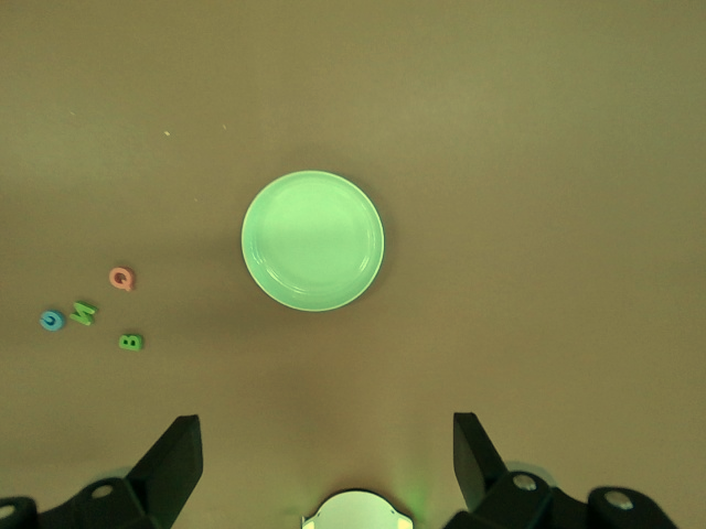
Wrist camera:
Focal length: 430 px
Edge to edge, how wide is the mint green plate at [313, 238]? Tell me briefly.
0.199 meters, roughly.
